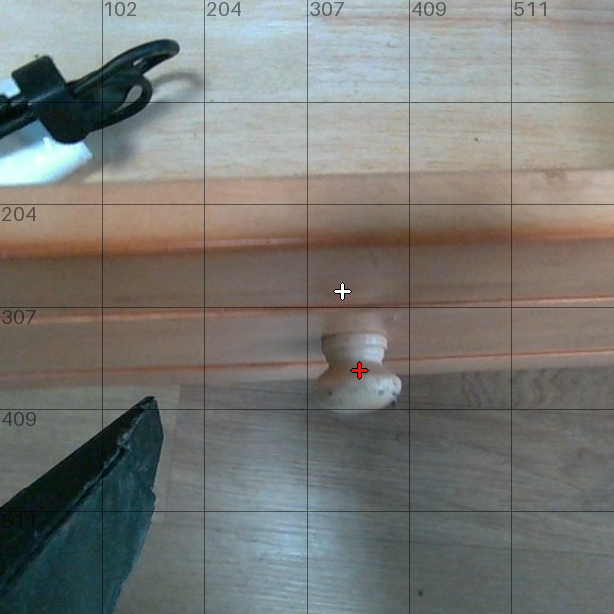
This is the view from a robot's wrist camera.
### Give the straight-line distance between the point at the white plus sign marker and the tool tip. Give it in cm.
Roughly 3 centimeters.

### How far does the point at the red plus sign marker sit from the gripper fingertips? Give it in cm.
Roughly 5 centimeters.

